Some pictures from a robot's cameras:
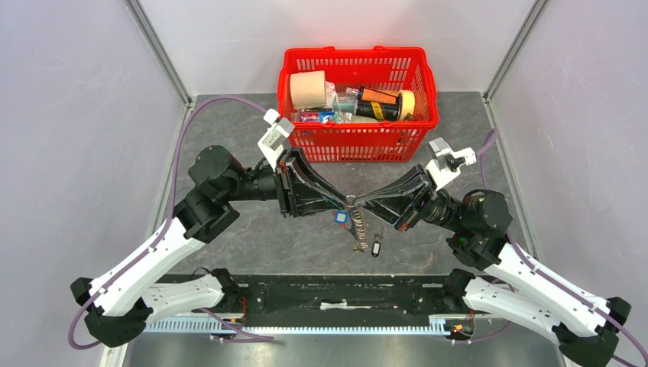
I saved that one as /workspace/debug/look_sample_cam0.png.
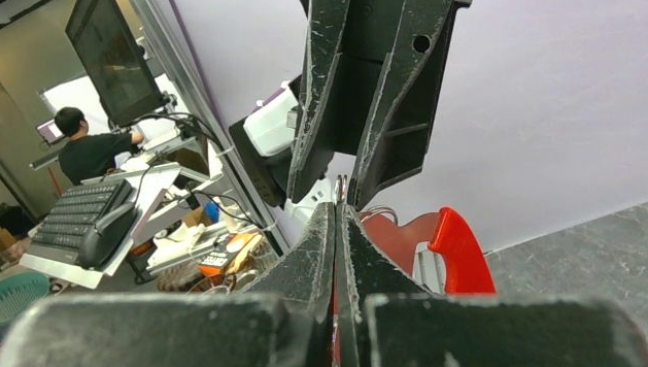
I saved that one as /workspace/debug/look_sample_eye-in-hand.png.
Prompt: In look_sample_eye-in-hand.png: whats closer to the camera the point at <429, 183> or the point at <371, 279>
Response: point at <371, 279>

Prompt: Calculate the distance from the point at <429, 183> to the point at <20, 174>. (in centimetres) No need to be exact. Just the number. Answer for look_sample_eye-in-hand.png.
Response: 593

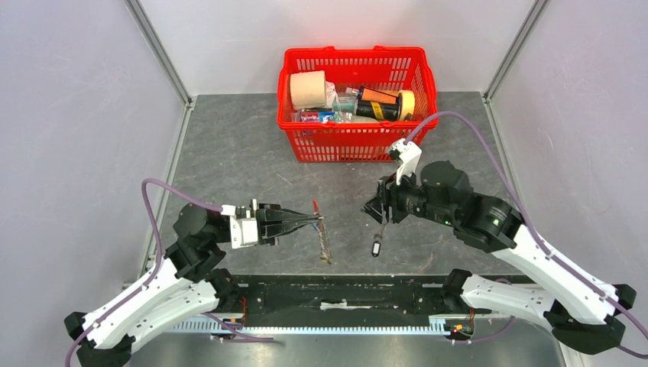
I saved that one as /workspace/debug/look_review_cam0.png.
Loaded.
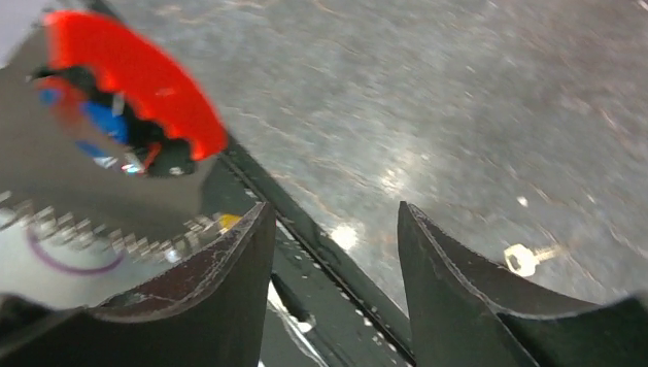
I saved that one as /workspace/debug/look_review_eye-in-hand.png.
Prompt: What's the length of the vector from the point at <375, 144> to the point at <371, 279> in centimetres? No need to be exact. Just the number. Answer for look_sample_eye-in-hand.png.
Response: 9

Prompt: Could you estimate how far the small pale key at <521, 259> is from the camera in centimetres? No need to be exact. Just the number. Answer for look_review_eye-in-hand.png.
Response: 39

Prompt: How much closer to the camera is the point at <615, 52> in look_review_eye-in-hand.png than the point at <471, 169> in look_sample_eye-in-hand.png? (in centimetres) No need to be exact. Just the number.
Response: 43

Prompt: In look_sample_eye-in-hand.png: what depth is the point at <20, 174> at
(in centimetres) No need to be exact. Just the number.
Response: 538

